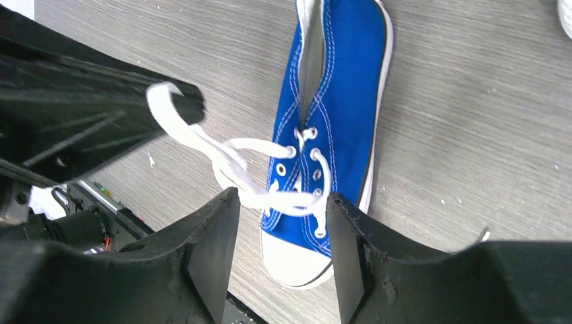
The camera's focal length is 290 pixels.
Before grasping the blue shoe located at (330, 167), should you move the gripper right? Yes
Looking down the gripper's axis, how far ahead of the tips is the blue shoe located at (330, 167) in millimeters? 58
